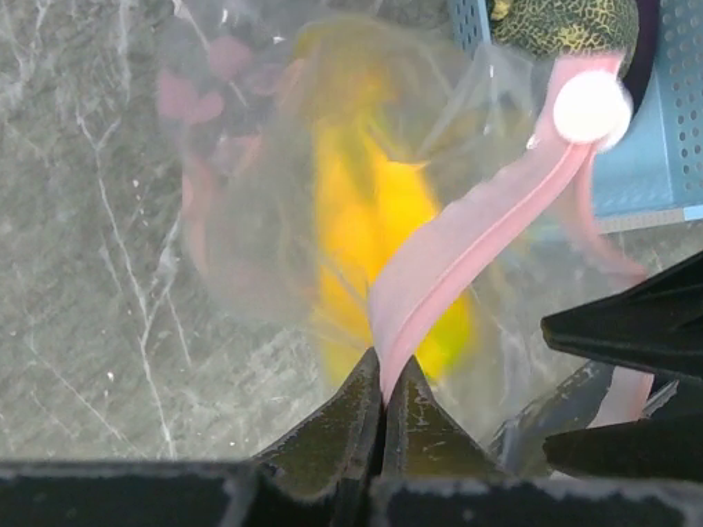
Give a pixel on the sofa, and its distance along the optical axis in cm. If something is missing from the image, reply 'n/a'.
n/a
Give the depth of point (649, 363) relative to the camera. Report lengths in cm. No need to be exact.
About 16 cm
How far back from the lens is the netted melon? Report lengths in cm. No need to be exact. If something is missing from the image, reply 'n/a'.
About 39 cm
